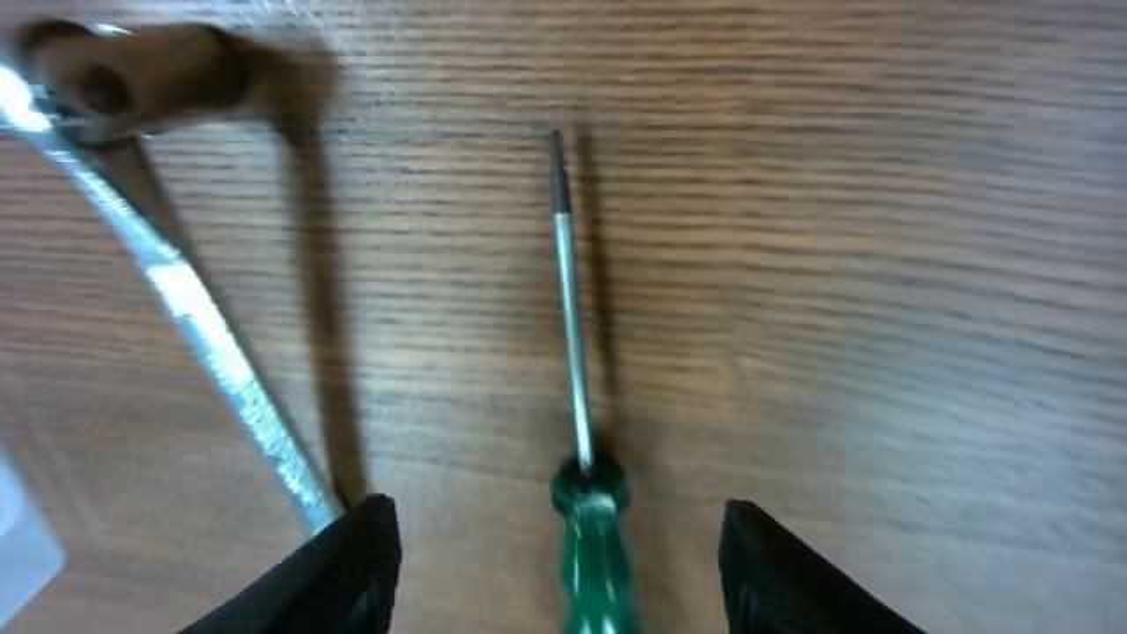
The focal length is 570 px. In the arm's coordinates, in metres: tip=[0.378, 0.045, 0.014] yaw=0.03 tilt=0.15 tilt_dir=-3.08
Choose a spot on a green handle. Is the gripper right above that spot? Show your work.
Green handle: at (590, 546)
Where the gripper would land: (574, 440)
Error right in the picture ≈ 0.004 m
Error up in the picture ≈ -0.021 m
Picture right, in the arm's axes = (cos(yaw), sin(yaw)) = (cos(0.03), sin(0.03)) = (1.000, 0.030)
Picture up, in the arm's axes = (-sin(yaw), cos(yaw)) = (-0.030, 1.000)
Move = error right × picture right + error up × picture up = 0.004 × (1.000, 0.030) + (-0.021) × (-0.030, 1.000) = (0.005, -0.021) m
Goal = tip + move = (0.378, 0.045) + (0.005, -0.021) = (0.383, 0.024) m
Distance to move = √(0.005² + (-0.021)²) = 0.022 m
Lined up (within 0.02 m)? 0.022 ≥ 0.02, so no
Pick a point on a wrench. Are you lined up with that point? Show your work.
Wrench: at (194, 317)
Where the gripper would land: (574, 440)
Error right in the picture ≈ -0.066 m
Error up in the picture ≈ 0.028 m
Picture right, in the arm's axes = (cos(yaw), sin(yaw)) = (cos(0.03), sin(0.03)) = (1.000, 0.030)
Picture up, in the arm's axes = (-sin(yaw), cos(yaw)) = (-0.030, 1.000)
Move = error right × picture right + error up × picture up = -0.066 × (1.000, 0.030) + 0.028 × (-0.030, 1.000) = (-0.067, 0.026) m
Goal = tip + move = (0.378, 0.045) + (-0.067, 0.026) = (0.311, 0.071) m
Distance to move = √((-0.067)² + 0.026²) = 0.072 m
Lined up (within 0.02 m)? 0.072 ≥ 0.02, so no
